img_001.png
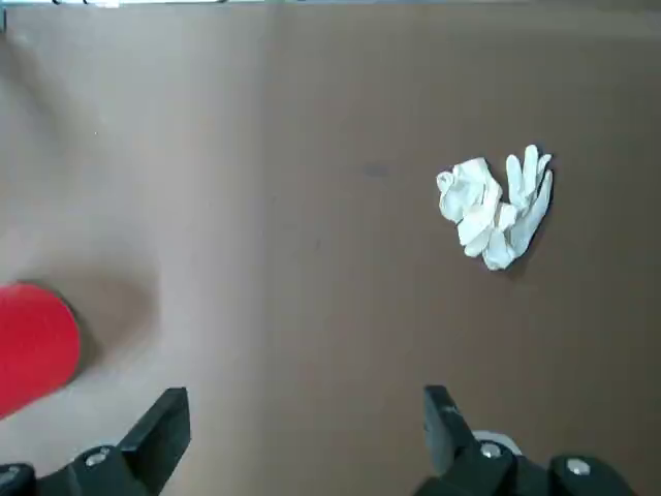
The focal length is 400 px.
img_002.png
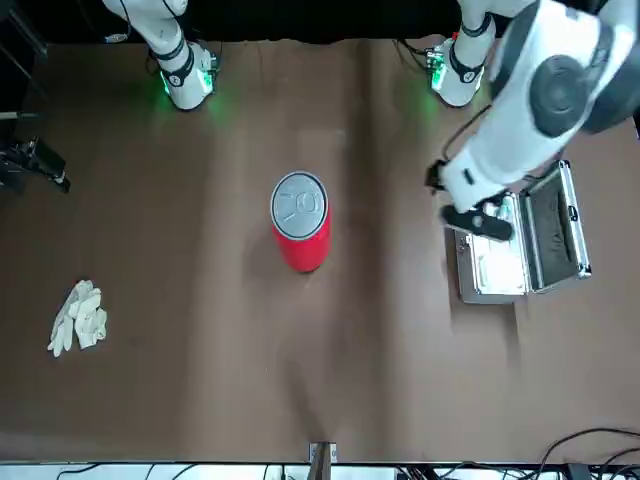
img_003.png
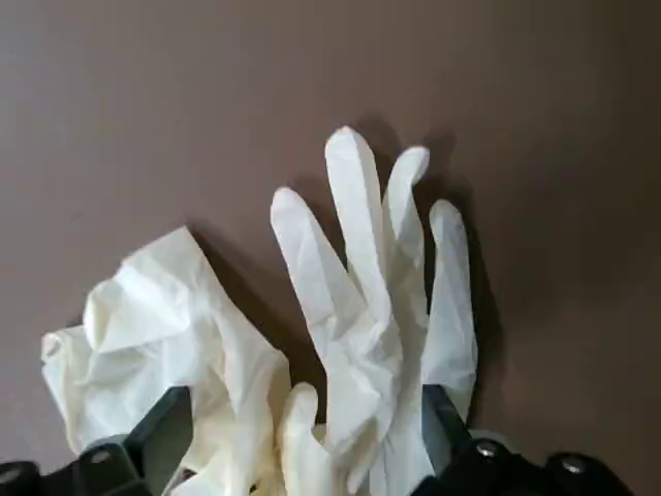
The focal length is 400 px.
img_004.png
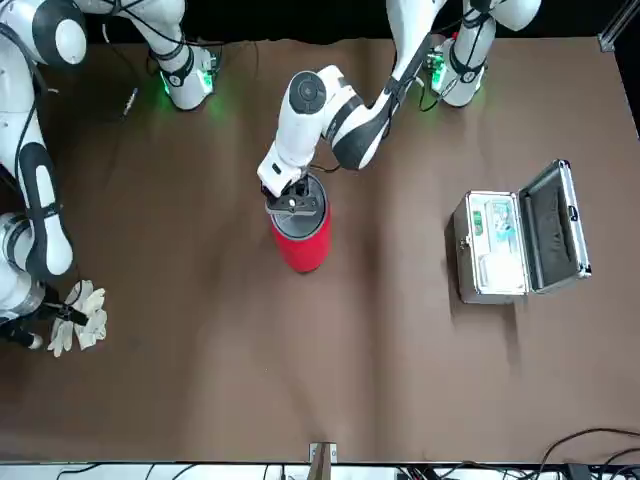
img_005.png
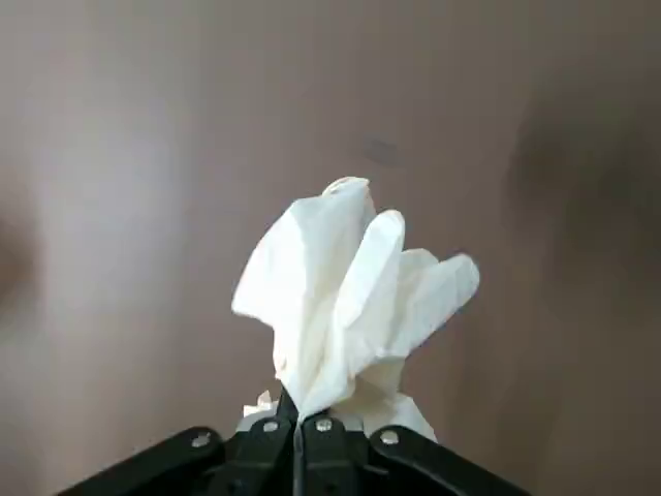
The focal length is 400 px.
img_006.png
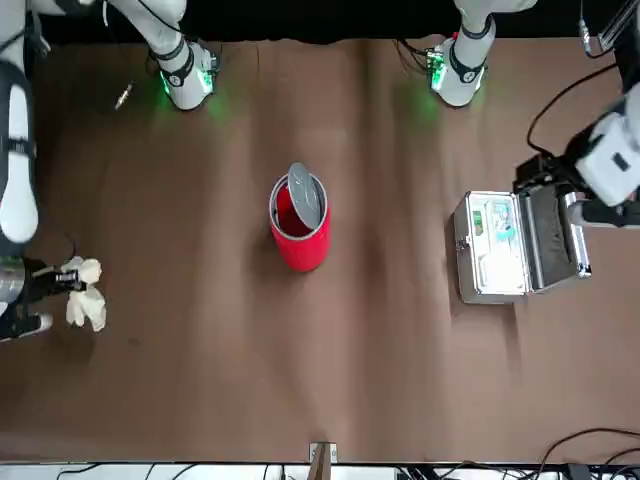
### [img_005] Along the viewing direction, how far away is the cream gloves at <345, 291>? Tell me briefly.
About 125 mm.

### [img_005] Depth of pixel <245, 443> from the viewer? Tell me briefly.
Approximately 103 mm.

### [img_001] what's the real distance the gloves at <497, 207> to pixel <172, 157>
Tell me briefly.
Roughly 501 mm.

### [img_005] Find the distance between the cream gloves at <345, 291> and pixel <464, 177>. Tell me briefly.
~274 mm

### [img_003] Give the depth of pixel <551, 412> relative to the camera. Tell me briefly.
161 mm, roughly.

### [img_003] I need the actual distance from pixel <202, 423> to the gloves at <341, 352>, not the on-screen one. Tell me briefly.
Best guess: 59 mm.

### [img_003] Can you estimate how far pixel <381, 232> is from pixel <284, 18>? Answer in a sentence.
I get 91 mm.

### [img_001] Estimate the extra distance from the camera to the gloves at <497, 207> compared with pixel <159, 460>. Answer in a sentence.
That's about 473 mm.

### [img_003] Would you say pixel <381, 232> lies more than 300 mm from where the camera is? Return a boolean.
False

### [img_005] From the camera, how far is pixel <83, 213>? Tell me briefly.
421 mm, roughly.

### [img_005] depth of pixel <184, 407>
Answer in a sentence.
It's roughly 474 mm from the lens.

